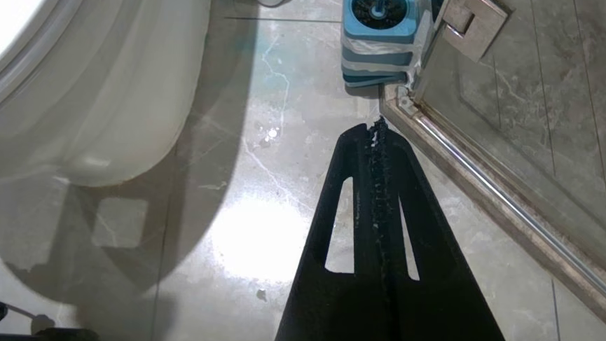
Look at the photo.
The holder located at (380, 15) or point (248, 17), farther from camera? point (248, 17)
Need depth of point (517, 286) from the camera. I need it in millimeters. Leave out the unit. 636
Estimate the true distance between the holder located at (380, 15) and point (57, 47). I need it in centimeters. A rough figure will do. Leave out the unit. 43
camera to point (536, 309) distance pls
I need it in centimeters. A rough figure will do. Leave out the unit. 62
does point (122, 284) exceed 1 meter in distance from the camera No
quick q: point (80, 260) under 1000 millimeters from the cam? Yes
